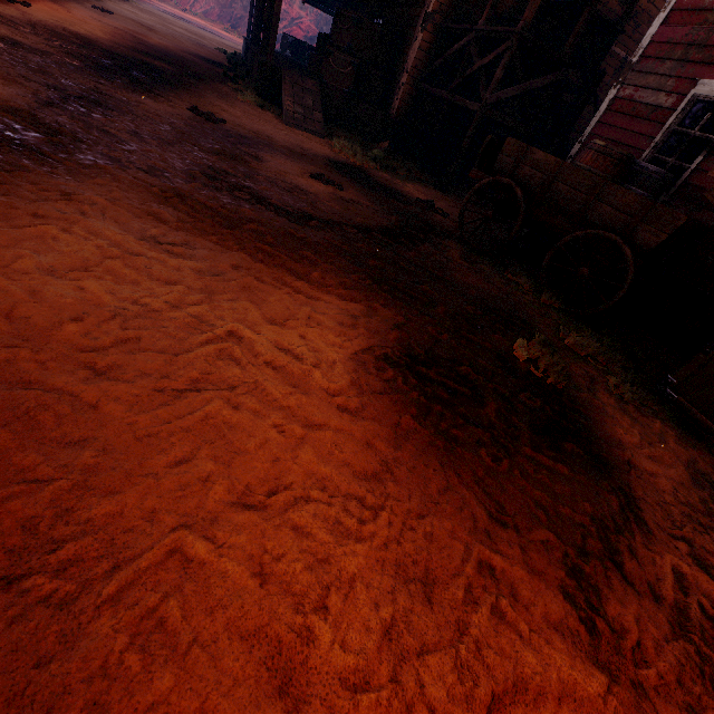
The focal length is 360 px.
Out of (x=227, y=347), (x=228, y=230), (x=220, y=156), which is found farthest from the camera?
(x=220, y=156)

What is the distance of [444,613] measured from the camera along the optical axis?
5.05 ft

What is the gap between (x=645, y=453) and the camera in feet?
10.1

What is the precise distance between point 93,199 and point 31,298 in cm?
153

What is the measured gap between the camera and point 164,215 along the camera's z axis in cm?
329

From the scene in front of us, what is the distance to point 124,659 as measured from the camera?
110 centimetres

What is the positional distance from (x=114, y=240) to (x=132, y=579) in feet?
8.13

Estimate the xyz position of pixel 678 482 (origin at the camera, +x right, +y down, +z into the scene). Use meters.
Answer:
(2.63, 1.02, 2.91)

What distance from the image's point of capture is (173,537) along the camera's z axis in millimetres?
1377

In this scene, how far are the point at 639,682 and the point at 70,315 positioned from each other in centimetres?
339

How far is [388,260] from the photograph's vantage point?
14.5 ft

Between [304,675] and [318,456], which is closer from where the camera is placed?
[304,675]

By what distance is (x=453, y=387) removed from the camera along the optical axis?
9.25 ft

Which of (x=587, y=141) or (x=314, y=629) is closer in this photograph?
(x=314, y=629)

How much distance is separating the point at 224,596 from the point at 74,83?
762 centimetres

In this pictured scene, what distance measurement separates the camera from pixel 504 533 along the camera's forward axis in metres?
1.94

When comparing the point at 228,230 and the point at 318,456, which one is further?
the point at 228,230

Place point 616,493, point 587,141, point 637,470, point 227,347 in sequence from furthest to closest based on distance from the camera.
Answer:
point 587,141
point 637,470
point 616,493
point 227,347

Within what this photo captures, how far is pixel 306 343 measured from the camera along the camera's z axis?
2572 millimetres

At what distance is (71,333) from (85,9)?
692 inches

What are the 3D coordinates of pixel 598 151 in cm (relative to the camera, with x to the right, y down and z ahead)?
(329, -280, 486)

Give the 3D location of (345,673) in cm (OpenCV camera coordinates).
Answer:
(-4, 112, 126)

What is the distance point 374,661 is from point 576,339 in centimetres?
414
